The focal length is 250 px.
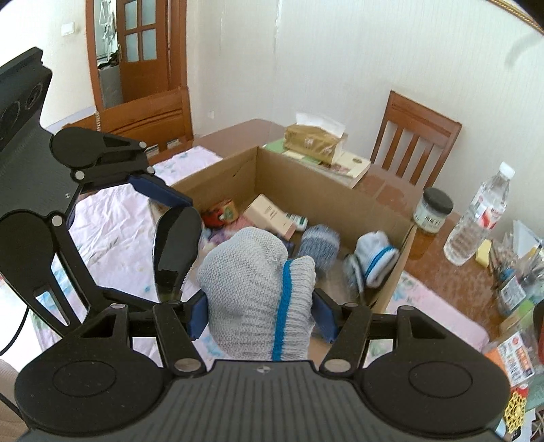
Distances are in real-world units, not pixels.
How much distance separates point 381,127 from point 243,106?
1.019 metres

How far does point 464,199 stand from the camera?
96.6 centimetres

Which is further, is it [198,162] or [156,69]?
[156,69]

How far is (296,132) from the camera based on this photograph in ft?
1.795

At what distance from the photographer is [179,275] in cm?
16.2

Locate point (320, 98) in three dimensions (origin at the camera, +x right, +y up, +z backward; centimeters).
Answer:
(32.1, 76.1, -126.4)

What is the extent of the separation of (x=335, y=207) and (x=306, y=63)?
4.029ft

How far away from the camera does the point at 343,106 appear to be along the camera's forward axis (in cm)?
120.0

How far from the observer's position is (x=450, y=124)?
32.48 inches

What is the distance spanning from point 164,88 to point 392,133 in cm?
187.6

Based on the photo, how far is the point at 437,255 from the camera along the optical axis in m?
0.407

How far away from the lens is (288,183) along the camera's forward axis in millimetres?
410

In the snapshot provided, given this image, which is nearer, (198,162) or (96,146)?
(96,146)

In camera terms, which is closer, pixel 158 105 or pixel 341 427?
pixel 341 427

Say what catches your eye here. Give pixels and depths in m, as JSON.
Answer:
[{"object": "rolled grey sock", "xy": [252, 289], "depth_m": 0.109}]

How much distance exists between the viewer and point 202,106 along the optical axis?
76.40 inches

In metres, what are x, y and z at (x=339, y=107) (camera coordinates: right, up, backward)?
(0.414, 0.688, -1.220)

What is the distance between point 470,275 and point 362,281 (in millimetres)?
285
